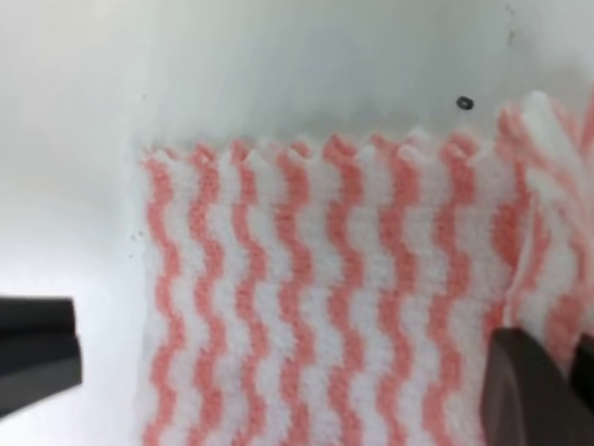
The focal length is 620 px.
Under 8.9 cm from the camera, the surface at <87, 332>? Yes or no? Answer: No
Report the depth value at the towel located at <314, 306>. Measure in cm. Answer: About 16.4 cm from the camera.
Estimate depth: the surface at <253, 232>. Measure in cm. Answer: Roughly 17.0 cm.
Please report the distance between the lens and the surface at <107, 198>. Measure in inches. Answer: Looks like 7.7 in.
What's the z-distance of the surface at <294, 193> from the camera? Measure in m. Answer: Depth: 0.164 m.
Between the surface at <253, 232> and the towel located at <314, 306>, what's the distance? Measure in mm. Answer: 26 mm
